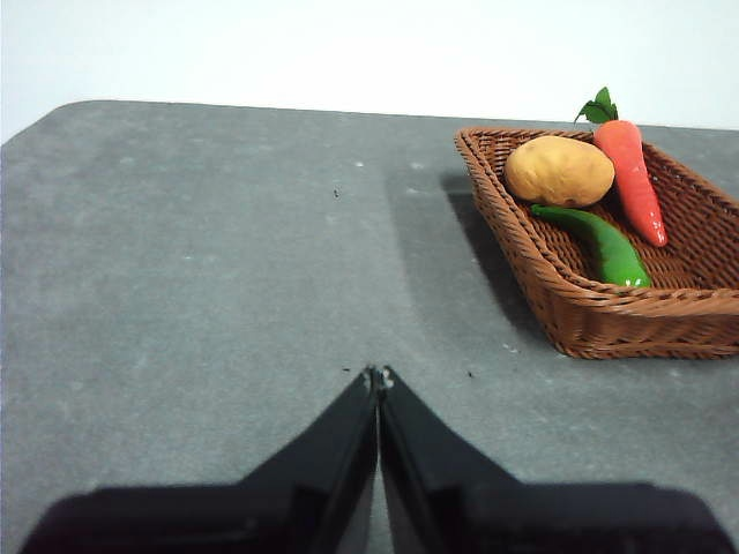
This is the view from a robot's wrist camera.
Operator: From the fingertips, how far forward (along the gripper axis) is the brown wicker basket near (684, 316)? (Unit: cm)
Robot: 13.4 centimeters.
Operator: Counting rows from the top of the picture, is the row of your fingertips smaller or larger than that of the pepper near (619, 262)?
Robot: Larger.
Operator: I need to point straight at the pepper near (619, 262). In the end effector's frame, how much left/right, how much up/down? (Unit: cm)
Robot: 15.8 centimeters to the right, then 4.0 centimeters down.
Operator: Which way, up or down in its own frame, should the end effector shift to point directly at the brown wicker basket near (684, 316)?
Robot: Down.
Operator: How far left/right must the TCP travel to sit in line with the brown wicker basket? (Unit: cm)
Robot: 15.8 centimeters to the right.
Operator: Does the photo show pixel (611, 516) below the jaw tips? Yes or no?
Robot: Yes.
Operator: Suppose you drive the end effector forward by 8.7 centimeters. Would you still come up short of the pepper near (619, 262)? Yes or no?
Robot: Yes.
